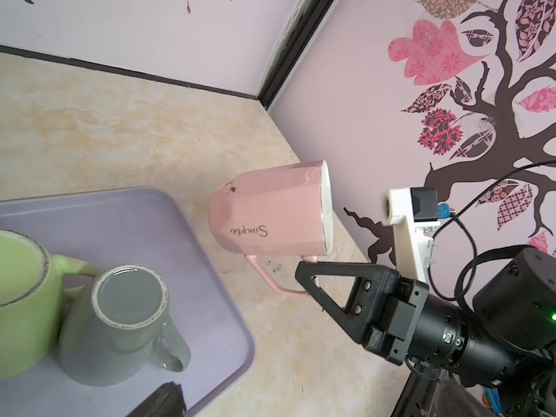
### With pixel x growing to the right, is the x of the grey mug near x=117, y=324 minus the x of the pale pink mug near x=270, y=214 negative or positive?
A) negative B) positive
A

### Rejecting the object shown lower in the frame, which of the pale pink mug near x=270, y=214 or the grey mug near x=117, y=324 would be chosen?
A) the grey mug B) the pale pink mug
B

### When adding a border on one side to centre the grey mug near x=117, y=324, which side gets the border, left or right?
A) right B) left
B

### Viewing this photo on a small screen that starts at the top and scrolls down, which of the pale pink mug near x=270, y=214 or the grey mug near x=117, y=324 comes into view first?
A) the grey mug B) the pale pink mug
B

